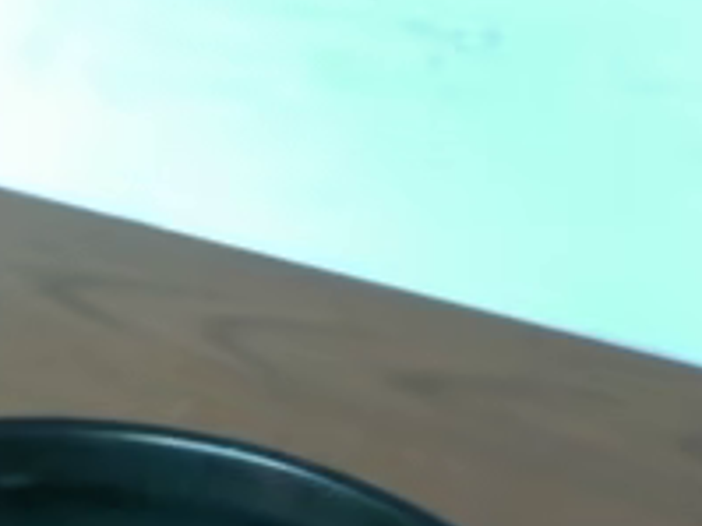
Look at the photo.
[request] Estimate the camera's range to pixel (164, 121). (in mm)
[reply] 641 millimetres
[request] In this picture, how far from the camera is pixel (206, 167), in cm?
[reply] 64.5 centimetres
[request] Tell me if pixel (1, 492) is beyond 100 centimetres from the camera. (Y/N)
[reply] N
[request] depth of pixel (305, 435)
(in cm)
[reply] 48.6 centimetres
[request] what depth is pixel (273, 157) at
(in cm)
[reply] 63.0 centimetres
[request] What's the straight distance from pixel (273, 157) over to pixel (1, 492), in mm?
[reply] 277 millimetres
